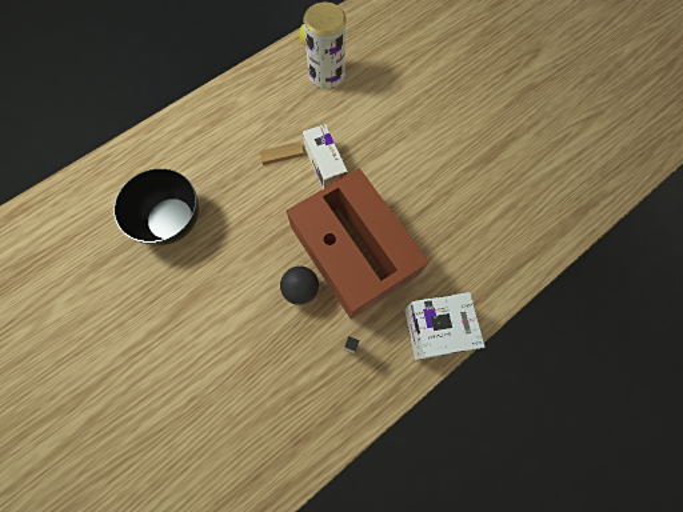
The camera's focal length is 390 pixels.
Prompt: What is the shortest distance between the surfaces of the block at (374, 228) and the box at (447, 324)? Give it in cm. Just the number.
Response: 3.1

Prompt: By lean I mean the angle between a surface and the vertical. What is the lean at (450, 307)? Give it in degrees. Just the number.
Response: 90

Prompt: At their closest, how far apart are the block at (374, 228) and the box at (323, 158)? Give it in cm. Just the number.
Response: 1.6

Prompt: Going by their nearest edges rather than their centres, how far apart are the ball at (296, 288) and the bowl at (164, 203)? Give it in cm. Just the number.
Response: 15.6

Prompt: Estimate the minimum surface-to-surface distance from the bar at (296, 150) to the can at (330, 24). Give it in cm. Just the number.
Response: 12.0

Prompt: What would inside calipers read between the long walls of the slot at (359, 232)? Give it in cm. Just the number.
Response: 2.8

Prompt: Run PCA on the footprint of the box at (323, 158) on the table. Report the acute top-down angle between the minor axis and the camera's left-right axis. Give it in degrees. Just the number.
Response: 24

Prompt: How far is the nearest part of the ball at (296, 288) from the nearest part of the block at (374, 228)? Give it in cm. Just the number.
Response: 1.0

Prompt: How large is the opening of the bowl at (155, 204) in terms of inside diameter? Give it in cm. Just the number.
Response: 11.6

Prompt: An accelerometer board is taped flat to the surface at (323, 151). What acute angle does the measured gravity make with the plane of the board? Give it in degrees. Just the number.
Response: 90

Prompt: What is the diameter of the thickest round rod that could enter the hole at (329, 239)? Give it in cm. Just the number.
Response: 1.8

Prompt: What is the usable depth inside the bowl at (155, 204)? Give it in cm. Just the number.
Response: 5.4

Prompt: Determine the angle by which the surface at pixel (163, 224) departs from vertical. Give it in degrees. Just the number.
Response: 90

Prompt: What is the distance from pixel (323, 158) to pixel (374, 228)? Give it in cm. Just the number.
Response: 15.0

